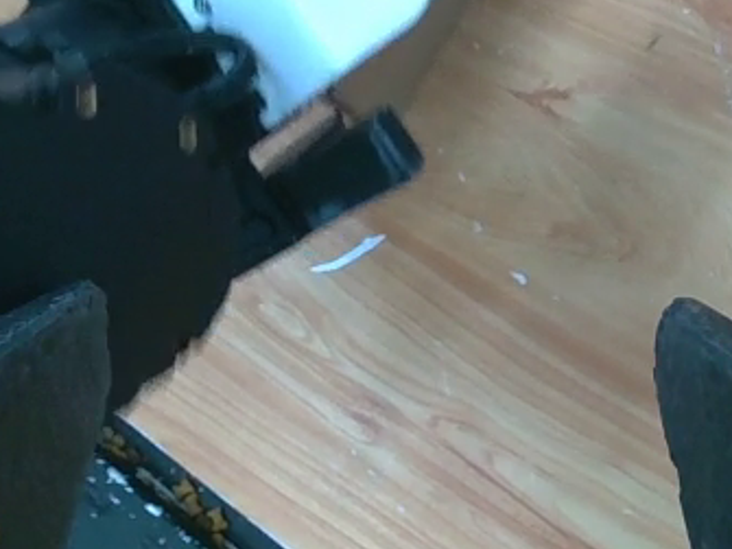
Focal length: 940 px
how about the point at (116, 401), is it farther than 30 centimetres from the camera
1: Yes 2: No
2: No
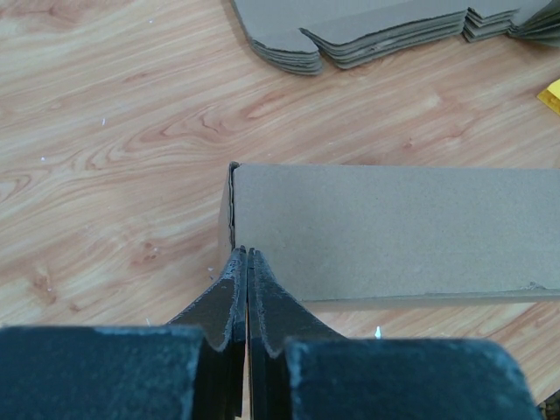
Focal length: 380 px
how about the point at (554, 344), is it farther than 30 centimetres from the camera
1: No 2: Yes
2: Yes
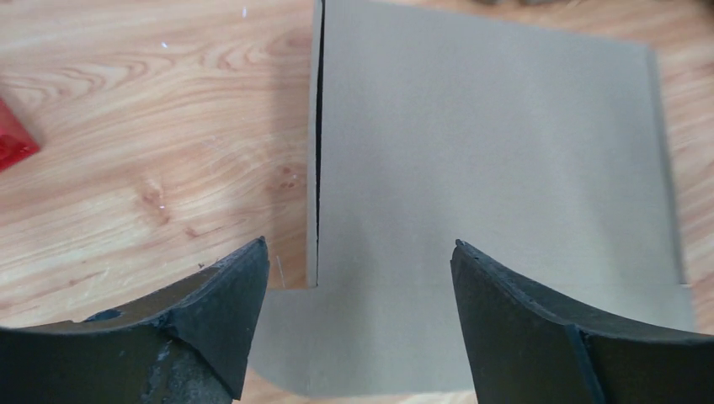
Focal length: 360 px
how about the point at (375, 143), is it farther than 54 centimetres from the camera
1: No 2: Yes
1: No
